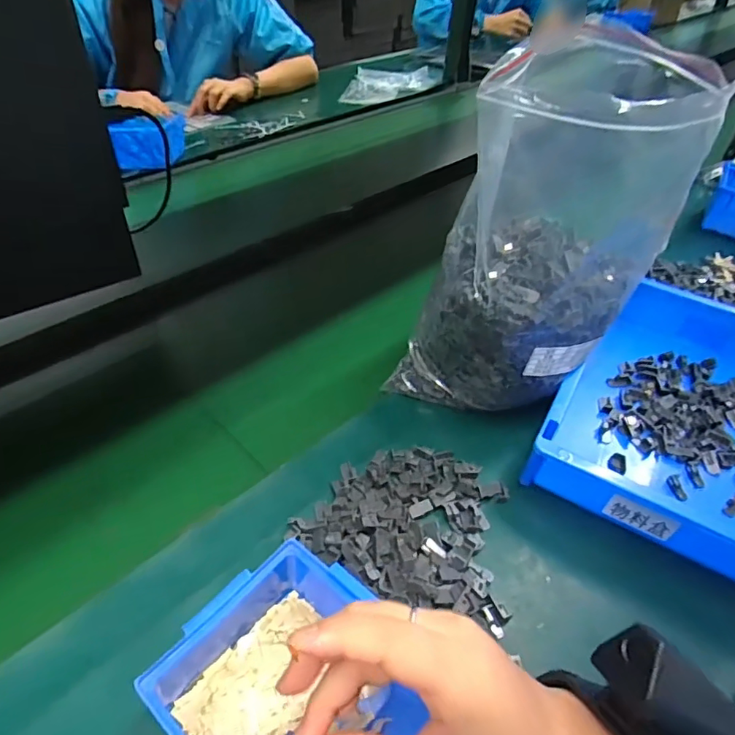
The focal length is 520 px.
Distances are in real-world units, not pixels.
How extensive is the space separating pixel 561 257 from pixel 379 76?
1.116 meters

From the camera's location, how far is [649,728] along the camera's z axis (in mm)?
206

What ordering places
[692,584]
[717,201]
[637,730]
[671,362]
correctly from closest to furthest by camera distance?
[637,730] → [692,584] → [671,362] → [717,201]

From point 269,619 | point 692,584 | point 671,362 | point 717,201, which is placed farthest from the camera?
point 717,201

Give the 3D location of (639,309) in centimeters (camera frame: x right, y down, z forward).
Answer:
(30.7, -6.4, 59.5)

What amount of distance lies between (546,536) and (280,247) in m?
0.489

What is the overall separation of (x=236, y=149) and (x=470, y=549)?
35.12 inches

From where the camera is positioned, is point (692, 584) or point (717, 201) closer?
point (692, 584)

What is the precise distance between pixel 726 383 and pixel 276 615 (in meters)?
0.503

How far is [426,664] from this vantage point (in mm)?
188

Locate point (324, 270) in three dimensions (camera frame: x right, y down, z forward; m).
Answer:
(-0.059, -0.130, 0.701)

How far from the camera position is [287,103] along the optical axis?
1.305 metres

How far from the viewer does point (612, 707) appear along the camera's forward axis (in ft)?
0.742

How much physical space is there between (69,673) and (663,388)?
57.0 cm

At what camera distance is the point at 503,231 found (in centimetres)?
48.1

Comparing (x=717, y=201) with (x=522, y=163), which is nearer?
(x=522, y=163)

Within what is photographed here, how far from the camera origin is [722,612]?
0.394 meters

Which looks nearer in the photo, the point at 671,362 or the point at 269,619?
the point at 269,619

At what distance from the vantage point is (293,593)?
0.371 meters

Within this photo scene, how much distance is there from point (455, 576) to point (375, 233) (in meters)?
0.475

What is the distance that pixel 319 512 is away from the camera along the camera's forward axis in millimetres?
422

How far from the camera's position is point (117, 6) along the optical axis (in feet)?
3.699

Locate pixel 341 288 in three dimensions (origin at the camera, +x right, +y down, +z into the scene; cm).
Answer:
(-3.6, -10.5, 69.8)
